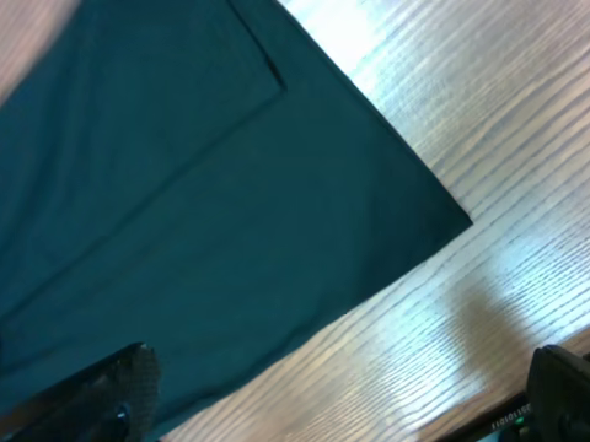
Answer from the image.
The remaining forward travel before the fingers are even with the dark fabric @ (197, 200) is 23.6cm.
